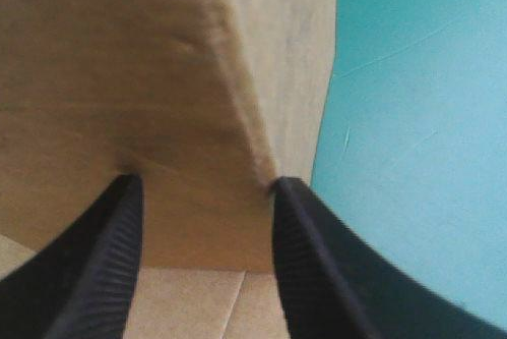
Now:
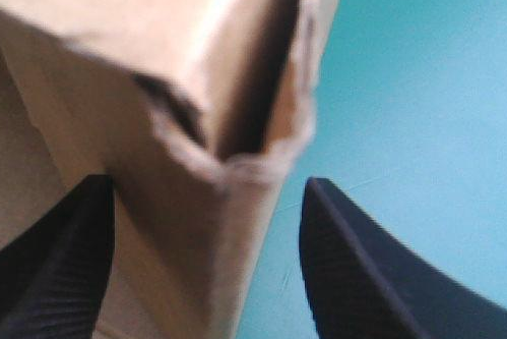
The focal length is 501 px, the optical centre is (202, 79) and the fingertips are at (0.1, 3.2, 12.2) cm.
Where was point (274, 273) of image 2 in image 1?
[336, 134]
